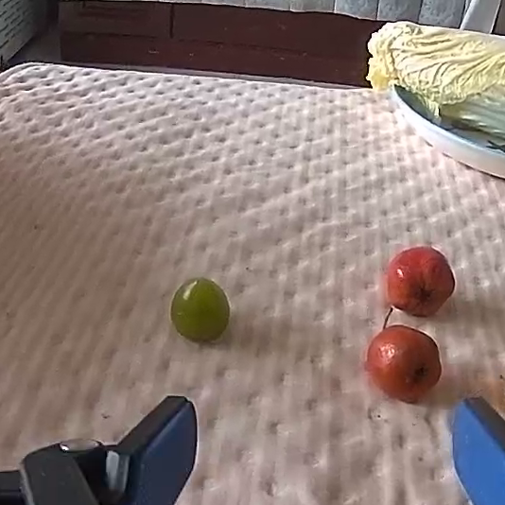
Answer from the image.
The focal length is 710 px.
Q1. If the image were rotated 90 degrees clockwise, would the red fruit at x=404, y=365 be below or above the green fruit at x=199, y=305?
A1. below

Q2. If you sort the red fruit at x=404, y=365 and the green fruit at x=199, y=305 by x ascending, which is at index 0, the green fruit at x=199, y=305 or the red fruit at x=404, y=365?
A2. the green fruit

